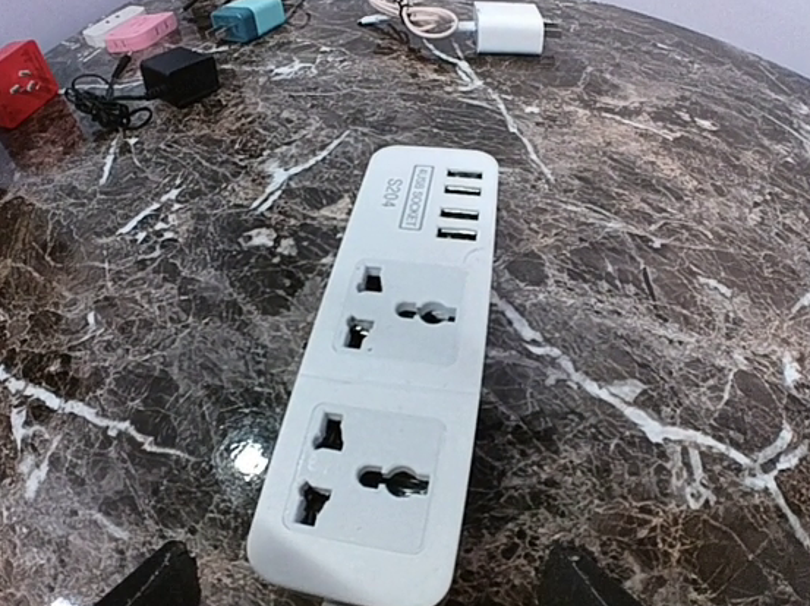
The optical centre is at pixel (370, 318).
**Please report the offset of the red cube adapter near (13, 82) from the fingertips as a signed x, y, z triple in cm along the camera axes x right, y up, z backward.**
-29.9, 25.0, -22.2

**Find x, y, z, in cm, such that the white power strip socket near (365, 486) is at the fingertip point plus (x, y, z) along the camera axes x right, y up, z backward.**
-0.2, 1.2, -2.1

